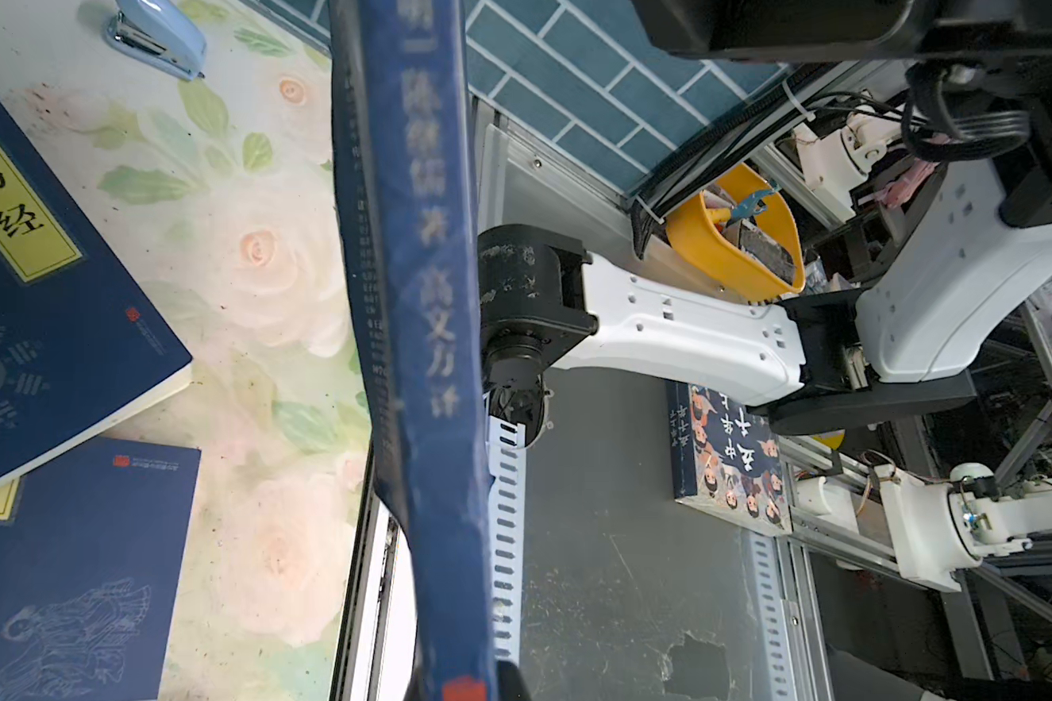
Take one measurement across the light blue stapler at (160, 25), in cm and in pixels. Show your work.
Physical span: about 4.5 cm
Edges: (143, 63), (172, 2)
Span in the image = sqrt((172 - 143)^2 + (63 - 2)^2) = 68 px
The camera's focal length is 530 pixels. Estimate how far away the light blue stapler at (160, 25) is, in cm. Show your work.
Distance from the camera = focal length * physical span / span in the image = 530 * 4.5 / 68 = 35.1 cm
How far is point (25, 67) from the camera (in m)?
0.336
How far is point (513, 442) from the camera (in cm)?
45.9
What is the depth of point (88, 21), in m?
0.367
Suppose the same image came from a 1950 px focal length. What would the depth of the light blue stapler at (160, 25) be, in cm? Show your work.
Distance from the camera = focal length * physical span / span in the image = 1950 * 4.5 / 68 = 129.0 cm
